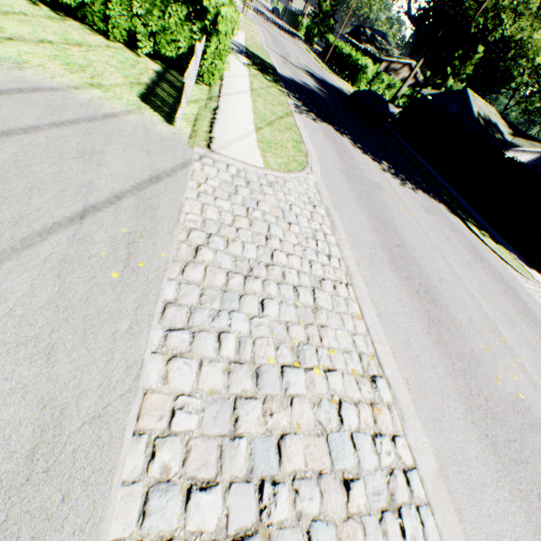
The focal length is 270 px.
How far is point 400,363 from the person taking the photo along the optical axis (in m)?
4.34

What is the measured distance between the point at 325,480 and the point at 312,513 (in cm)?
30

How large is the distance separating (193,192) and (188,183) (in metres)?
0.26

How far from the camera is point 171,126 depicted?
616cm

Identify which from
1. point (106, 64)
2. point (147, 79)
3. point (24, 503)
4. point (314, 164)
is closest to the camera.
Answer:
point (24, 503)

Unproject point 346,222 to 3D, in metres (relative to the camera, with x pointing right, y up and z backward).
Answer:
(1.93, 1.22, -6.91)

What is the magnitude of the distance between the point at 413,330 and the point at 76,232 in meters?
5.63

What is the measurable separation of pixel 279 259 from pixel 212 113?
17.5ft

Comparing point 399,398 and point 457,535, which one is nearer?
point 457,535

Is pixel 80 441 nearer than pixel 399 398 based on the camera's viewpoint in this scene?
Yes

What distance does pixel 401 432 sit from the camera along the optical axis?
11.4 feet

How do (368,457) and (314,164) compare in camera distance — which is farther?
(314,164)

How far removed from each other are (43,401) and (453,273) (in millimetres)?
9322

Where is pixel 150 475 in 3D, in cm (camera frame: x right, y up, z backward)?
(-96, -164, -216)

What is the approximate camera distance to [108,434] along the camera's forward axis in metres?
2.22

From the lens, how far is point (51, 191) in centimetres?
353

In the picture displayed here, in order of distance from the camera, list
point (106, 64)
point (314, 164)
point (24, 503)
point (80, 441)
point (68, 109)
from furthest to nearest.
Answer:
1. point (314, 164)
2. point (106, 64)
3. point (68, 109)
4. point (80, 441)
5. point (24, 503)

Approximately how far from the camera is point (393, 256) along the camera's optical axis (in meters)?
6.86

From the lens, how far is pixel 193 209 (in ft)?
15.0

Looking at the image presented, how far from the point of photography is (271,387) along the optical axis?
3.06 metres

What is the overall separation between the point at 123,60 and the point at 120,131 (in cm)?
405

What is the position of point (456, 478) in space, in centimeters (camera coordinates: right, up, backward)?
(235, -262, -341)

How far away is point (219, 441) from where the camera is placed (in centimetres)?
251
